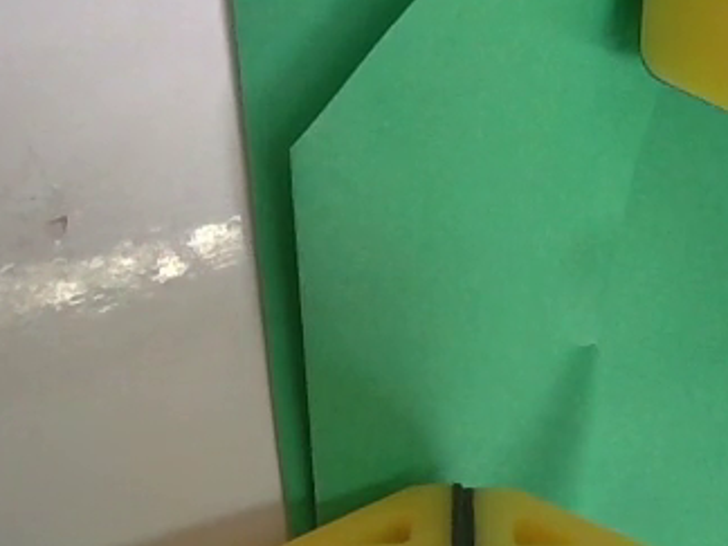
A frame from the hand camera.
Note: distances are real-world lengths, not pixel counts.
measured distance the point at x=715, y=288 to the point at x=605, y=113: 1.3 inches.
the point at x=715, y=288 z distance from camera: 4.8 inches.
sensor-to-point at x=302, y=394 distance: 3.5 inches.
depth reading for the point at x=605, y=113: 4.1 inches.
